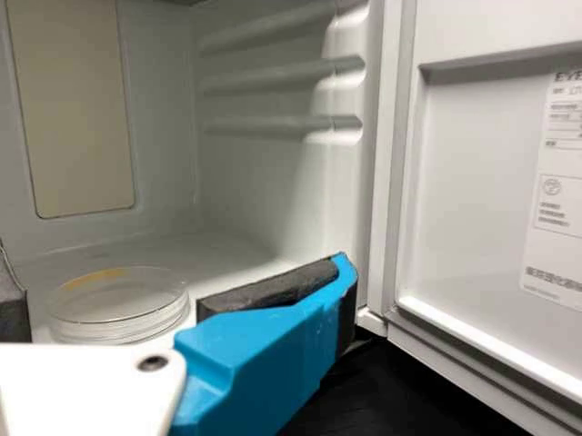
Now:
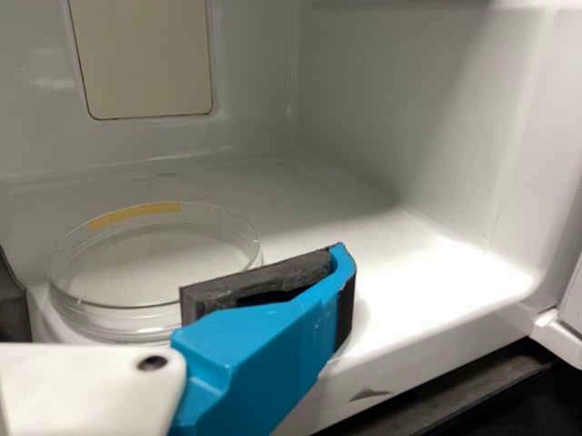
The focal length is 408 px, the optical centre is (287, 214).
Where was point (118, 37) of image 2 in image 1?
[62, 157]
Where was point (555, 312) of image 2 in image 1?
[367, 307]
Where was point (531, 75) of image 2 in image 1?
[326, 176]
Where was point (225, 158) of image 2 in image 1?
[147, 239]
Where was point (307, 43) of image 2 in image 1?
[204, 154]
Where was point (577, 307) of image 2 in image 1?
[374, 298]
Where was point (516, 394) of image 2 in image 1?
[353, 360]
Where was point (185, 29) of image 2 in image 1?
[113, 149]
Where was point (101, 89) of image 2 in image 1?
[48, 195]
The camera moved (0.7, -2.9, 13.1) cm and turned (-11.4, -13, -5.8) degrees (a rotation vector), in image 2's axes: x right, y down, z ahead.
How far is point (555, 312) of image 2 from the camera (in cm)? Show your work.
Match in image 1: (367, 307)
Lens distortion: small
Corrected for the turn = (367, 307) rotated by (11.4, 13, 5.8) degrees = (459, 240)
Parallax in x = 459 - 555 = -96 px
Pixels from centre = 459 - 287 = 172 px
Depth = (focal length * move right - pixels from centre * move ahead) / parallax = (408 * 0.7 - 172 * 13.1) / (-96) = (285.6 - 2253.2) / (-96) = -1967.6 / (-96) = 20.5 cm
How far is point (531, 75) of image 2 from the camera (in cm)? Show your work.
Match in image 1: (326, 176)
Lens distortion: small
Corrected for the turn = (326, 176) rotated by (11.4, 13, 5.8) degrees = (435, 97)
Parallax in x = 435 - 531 = -96 px
Pixels from centre = 435 - 287 = 148 px
Depth = (focal length * move right - pixels from centre * move ahead) / parallax = (408 * 0.7 - 148 * 13.1) / (-96) = (285.6 - 1938.8) / (-96) = -1653.2 / (-96) = 17.2 cm
